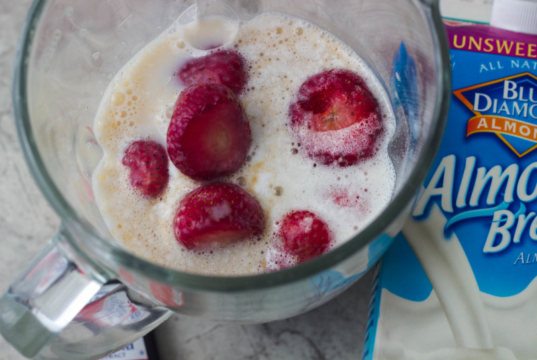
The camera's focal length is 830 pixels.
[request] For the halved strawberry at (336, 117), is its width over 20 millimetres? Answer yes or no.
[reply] Yes
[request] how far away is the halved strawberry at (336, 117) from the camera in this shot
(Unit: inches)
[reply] 11.4
